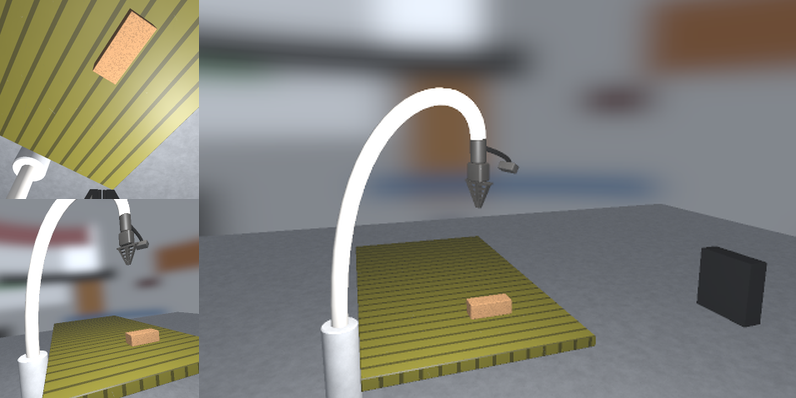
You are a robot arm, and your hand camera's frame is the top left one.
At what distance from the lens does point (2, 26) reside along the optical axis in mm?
386

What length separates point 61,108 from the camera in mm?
465

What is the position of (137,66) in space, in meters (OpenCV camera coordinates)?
(0.074, -0.064, 0.408)

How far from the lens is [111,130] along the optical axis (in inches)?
19.18

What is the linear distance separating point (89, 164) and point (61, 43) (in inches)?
12.46

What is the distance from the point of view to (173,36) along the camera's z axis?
37.7 cm

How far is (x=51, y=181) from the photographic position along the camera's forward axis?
1682 millimetres

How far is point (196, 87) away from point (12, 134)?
43.4 centimetres

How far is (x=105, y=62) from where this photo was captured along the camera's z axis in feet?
1.197

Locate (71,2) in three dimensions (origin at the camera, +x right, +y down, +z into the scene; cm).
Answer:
(-4.9, -16.7, 36.0)

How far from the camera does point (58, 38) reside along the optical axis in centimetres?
39.0

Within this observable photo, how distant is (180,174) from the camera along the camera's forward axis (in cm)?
155.4

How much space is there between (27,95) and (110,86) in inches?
7.21

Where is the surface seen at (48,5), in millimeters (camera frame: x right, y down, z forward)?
(-89, -164, 364)

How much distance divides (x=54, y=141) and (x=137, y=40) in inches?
12.33

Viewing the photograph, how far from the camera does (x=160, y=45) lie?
0.386 meters
